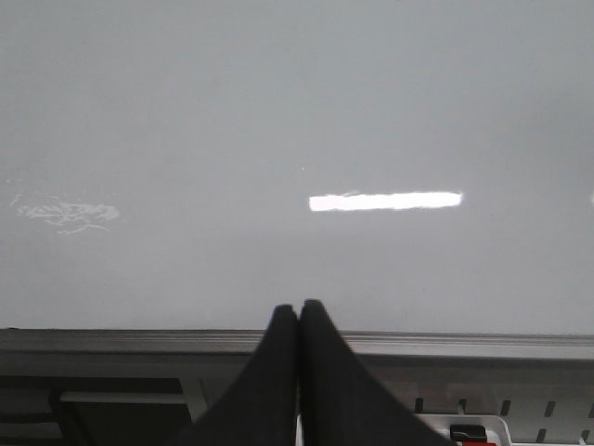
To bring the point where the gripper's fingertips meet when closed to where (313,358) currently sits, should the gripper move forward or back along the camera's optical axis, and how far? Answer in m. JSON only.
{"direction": "back", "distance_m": 0.030}

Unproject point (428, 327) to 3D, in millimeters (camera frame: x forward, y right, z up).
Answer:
(349, 97, -87)

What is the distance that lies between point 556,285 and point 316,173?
0.195m

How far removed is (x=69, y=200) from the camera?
0.384 m

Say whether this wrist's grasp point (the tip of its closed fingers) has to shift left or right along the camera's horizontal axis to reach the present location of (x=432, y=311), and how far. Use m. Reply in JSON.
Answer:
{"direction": "right", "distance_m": 0.100}

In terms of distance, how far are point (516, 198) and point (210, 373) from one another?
0.297 meters

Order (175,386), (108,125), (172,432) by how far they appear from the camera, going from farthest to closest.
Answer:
(172,432), (175,386), (108,125)

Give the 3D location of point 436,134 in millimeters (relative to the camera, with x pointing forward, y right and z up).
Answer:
(345, 103, 60)

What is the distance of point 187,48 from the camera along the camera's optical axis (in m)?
0.368

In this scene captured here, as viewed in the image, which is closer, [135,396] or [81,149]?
[81,149]

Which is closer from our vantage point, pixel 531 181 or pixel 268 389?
pixel 268 389

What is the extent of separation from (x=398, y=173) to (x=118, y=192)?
0.228 meters

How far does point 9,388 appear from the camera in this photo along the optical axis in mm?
472

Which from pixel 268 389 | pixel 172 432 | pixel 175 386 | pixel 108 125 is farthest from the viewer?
pixel 172 432

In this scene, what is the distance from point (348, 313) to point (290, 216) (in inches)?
3.50

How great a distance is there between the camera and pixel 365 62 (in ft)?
1.150

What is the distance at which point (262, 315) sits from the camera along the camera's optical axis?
363 mm

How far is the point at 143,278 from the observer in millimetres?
375

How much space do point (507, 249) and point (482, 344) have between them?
2.89 inches

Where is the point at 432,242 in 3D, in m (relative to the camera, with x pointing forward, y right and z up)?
(0.347, 0.101, -0.022)

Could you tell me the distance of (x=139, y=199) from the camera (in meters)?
0.375

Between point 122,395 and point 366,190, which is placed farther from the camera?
point 122,395

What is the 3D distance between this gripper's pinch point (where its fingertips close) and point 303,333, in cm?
2.2

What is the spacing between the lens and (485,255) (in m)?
0.342

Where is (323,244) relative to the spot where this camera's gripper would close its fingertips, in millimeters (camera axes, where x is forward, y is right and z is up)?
(239, 17, 7)

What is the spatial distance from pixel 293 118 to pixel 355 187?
0.073 metres

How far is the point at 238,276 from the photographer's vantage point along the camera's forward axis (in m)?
0.365
